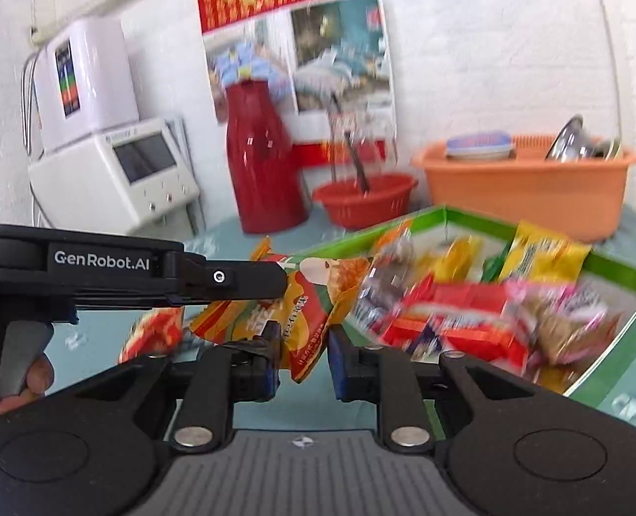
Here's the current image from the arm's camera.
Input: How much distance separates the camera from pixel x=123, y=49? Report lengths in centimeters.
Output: ~69.2 cm.
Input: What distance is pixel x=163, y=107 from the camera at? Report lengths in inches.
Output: ~32.1 in.
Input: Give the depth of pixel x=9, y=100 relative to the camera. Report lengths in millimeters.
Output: ~742 mm.
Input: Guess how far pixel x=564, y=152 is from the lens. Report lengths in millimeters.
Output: ~356 mm.
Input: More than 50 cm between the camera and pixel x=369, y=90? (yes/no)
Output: Yes.
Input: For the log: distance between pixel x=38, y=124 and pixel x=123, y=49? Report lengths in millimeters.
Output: ~327 mm.
